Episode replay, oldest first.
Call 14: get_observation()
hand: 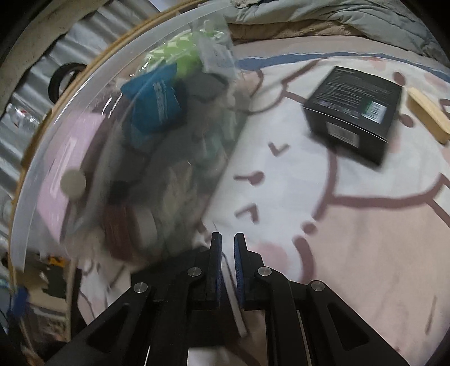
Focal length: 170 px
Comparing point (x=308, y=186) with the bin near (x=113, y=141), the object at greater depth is point (x=308, y=186).
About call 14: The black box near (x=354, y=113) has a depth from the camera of 11.1cm.
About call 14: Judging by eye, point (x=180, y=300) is 6.3cm from the camera.
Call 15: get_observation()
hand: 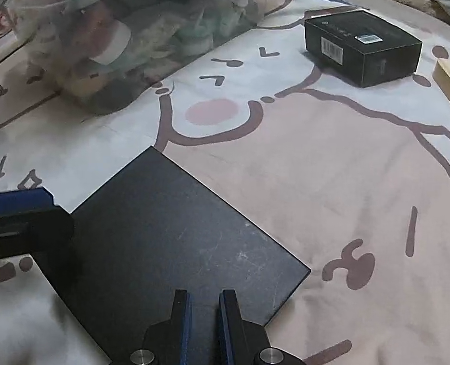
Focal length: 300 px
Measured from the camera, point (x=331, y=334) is 13.4cm away.
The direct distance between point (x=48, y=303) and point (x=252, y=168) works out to 17.3cm.
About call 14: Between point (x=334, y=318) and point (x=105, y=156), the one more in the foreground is point (x=334, y=318).
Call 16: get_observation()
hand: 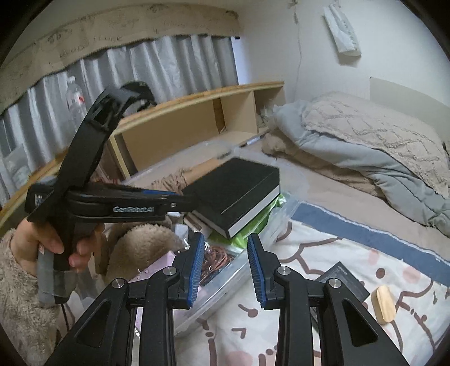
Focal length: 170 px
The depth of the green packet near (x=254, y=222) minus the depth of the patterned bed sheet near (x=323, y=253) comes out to -8.5cm.
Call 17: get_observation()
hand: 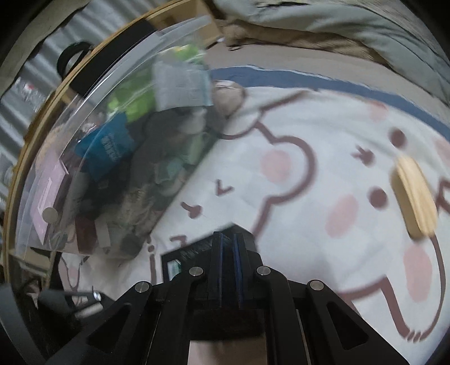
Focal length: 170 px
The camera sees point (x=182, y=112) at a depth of 20.8cm.
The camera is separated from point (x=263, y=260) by 16.4cm.
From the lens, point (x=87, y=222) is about 16.7cm away.
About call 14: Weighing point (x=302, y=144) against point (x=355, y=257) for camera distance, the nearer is point (x=355, y=257).
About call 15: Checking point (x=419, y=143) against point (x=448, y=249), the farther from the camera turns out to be point (x=419, y=143).
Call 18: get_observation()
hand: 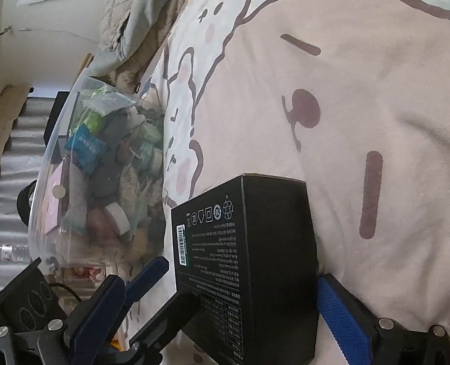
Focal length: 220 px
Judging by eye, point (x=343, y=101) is 9.1cm from the camera.
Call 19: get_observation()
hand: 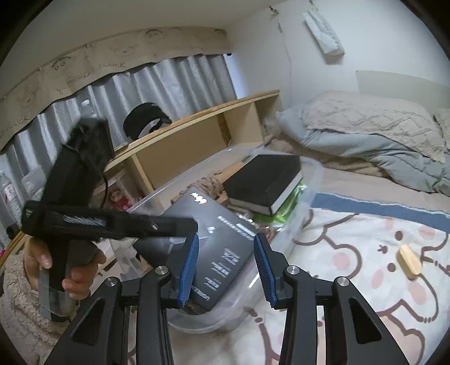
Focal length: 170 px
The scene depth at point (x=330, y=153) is 58.7cm.
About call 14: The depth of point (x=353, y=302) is 8.8cm.
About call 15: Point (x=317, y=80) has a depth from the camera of 29.0cm.
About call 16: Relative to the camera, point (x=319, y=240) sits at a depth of 34.6cm.
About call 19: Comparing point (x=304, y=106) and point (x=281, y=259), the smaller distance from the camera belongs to point (x=281, y=259).
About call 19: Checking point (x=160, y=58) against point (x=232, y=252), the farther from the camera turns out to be point (x=160, y=58).
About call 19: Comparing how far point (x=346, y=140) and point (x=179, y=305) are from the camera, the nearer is point (x=179, y=305).
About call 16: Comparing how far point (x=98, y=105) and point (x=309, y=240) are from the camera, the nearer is point (x=98, y=105).
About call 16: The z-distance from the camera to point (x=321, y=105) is 55.9cm.
